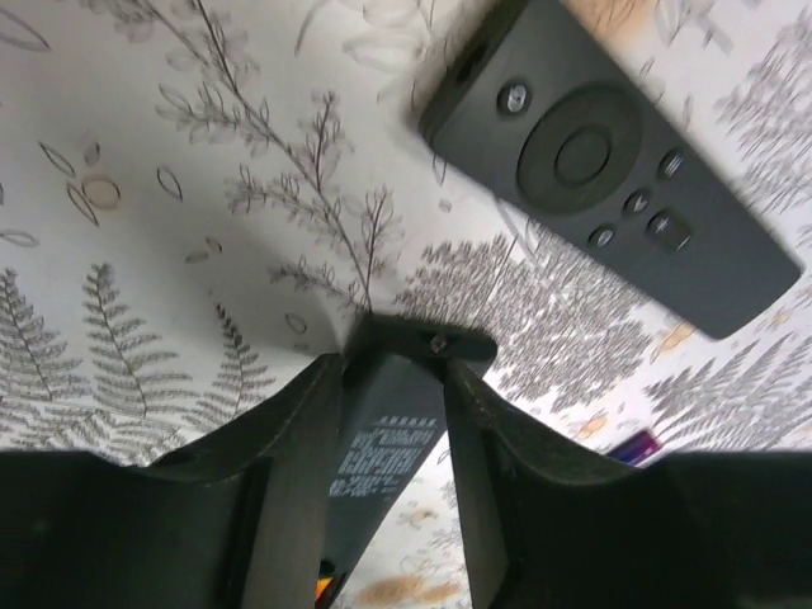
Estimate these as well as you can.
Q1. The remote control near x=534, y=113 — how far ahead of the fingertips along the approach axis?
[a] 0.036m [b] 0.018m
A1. [b]

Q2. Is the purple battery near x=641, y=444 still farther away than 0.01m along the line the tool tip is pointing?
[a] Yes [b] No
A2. [a]

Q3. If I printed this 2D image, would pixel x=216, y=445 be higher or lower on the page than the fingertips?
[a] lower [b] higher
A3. [a]

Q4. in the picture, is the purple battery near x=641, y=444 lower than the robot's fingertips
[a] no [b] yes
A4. [b]

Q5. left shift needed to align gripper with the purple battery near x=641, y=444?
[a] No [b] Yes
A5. [a]

